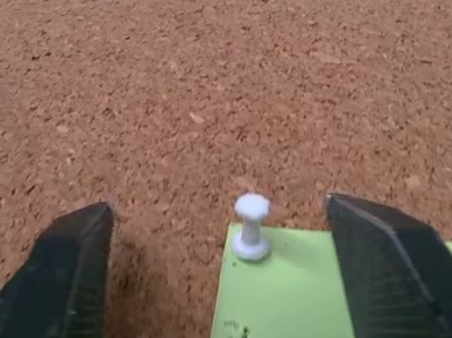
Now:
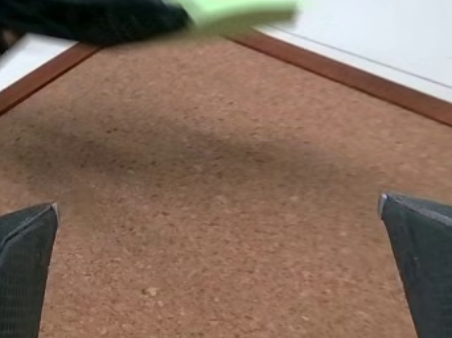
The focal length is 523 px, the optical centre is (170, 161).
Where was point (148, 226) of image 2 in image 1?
hidden
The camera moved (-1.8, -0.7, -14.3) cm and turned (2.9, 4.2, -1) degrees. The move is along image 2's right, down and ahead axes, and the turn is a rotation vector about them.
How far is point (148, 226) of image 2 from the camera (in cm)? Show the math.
Match in image 1: hidden, so can't triangulate
Depth ≈ 25.3 cm
